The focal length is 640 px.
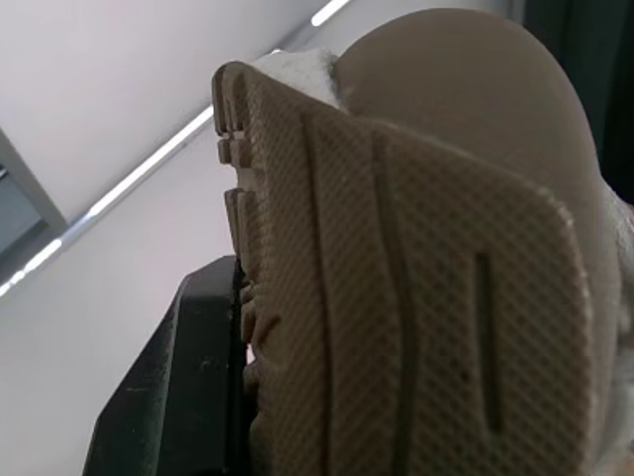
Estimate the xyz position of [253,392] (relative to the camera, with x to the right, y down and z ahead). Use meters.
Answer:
(-0.007, 0.016, 0.067)

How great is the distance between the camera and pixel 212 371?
0.066m

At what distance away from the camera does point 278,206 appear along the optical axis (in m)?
0.064

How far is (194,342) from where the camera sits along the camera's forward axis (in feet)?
0.228

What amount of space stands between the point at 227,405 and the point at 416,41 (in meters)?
0.044

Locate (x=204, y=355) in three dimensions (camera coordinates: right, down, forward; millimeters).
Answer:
(-12, 13, 68)

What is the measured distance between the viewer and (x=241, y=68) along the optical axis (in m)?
0.070

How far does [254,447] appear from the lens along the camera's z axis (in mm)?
63

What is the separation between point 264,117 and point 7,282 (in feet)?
3.650

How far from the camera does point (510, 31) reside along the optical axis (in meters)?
0.071

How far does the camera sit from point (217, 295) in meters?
0.077

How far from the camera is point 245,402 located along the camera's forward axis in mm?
66

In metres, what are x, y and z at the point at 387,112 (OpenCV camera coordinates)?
(0.007, -0.013, 0.067)

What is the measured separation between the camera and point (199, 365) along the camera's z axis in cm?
6.7
